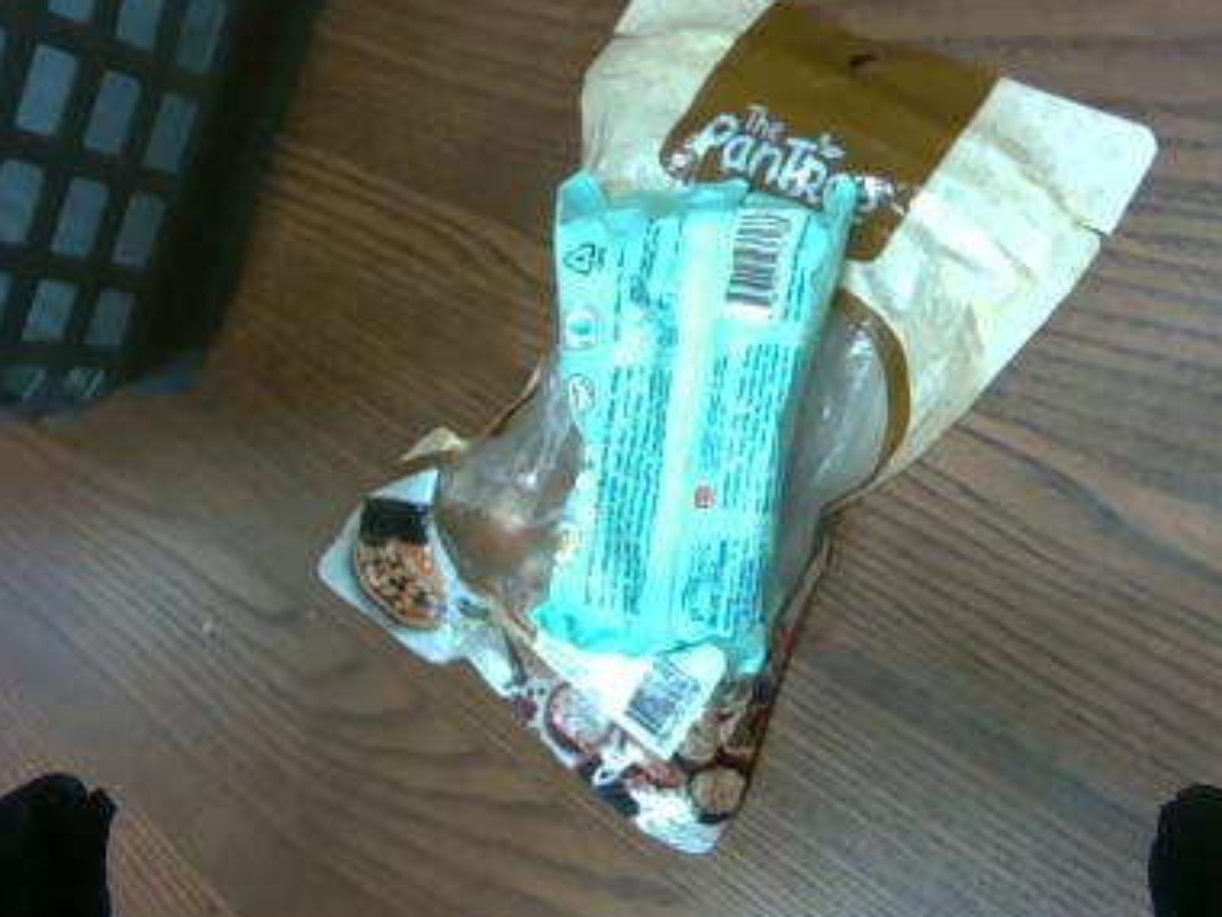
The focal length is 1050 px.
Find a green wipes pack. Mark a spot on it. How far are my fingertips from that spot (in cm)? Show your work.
Where the fingertips would meet: at (654, 838), depth ≈ 9.5 cm
Green wipes pack: at (699, 268), depth ≈ 25.7 cm
Forward = object depth - fingertip depth = 25.7 - 9.5 = 16.2 cm
Right of the fingertips ≈ 1.1 cm
Down from the fingertips ≈ -8.1 cm
Distance = √(forward² + right² + down²) = √(16.2² + 1.1² + (-8.1)²) = 18.1 cm
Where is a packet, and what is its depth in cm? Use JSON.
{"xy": [747, 94], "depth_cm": 28.1}
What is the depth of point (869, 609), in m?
0.284
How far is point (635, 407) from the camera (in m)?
0.256
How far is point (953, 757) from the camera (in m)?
0.271
